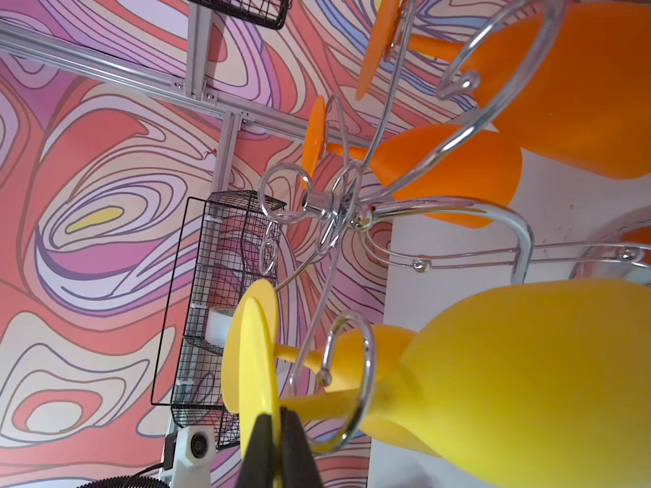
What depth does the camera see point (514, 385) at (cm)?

12.4

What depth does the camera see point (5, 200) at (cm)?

48.5

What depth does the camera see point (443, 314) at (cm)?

15.2

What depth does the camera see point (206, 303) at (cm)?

58.9

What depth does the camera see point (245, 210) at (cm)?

63.4

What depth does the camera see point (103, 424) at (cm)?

52.4

